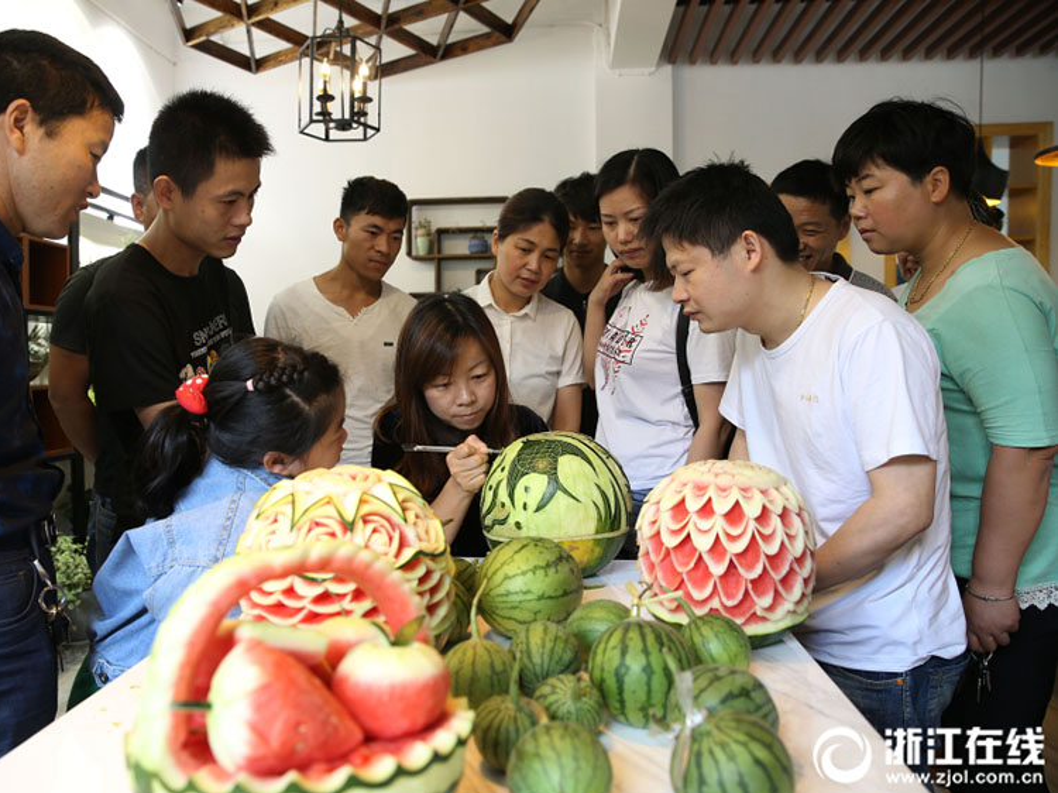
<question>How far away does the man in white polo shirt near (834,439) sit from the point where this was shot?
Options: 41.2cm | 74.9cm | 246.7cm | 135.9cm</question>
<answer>135.9cm</answer>
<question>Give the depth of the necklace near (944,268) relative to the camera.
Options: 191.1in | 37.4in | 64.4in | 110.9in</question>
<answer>64.4in</answer>
